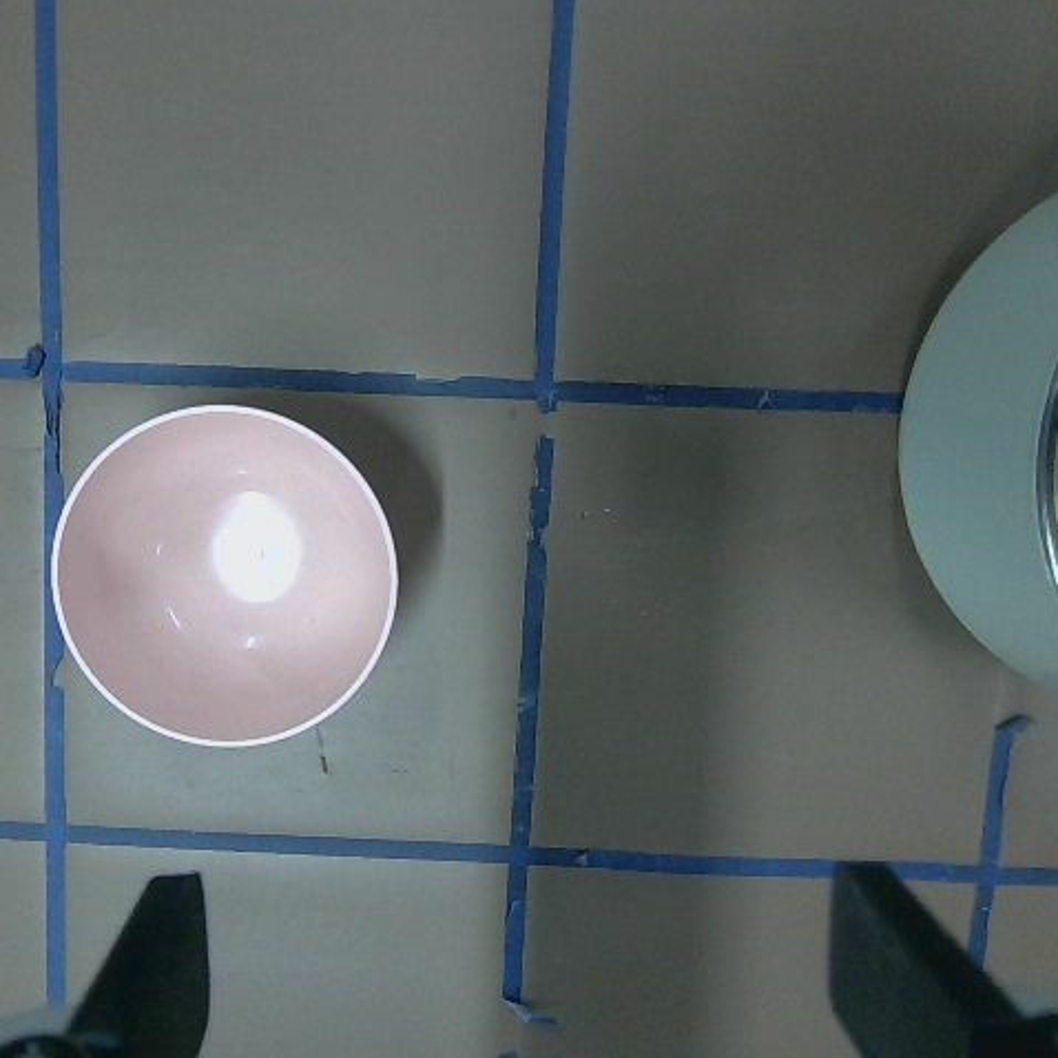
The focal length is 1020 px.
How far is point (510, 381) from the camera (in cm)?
49.5
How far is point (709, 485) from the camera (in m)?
0.50
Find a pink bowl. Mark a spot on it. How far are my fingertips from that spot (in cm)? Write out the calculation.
Where the fingertips would meet: at (510, 897), depth: about 16.0 cm
Pink bowl: at (226, 550), depth: about 50.5 cm
Forward = object depth - fingertip depth = 50.5 - 16.0 = 34.5 cm
Right of the fingertips: about -11.4 cm
Down from the fingertips: about -4.6 cm
Straight-line distance = sqrt(forward^2 + right^2 + down^2) = sqrt(34.5^2 + (-11.4)^2 + (-4.6)^2) = 36.6 cm
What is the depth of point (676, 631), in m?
0.51
